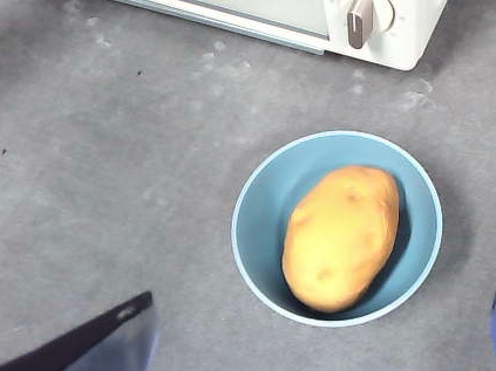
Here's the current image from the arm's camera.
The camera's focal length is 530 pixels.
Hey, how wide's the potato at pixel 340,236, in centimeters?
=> about 6.5 cm
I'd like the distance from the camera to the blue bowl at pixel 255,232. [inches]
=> about 12.8 in
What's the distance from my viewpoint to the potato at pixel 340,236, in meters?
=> about 0.295 m
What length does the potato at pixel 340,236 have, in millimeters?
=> about 91 mm
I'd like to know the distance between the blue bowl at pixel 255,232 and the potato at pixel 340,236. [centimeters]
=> about 6.0 cm
